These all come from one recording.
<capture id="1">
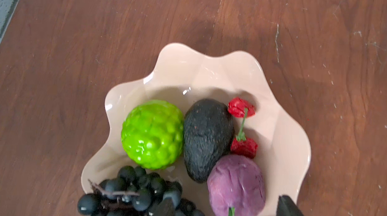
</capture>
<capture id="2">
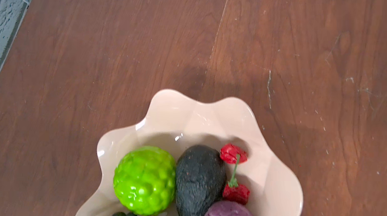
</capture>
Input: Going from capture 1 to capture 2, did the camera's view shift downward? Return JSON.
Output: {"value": "no"}
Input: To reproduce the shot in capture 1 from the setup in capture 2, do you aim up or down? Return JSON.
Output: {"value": "down"}
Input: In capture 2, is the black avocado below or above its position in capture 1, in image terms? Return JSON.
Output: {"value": "below"}
